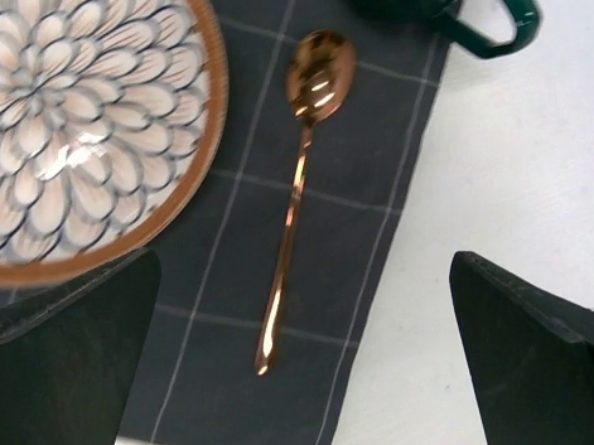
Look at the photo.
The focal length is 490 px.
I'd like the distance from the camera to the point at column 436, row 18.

The point at column 436, row 18 sits about 0.28 meters away.

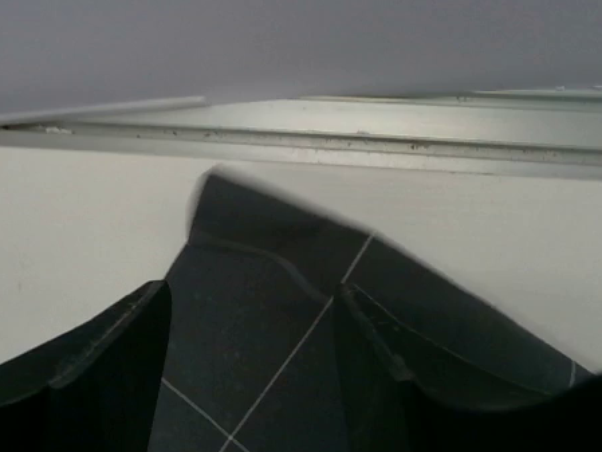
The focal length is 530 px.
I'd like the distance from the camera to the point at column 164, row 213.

The point at column 164, row 213 sits about 0.28 meters away.

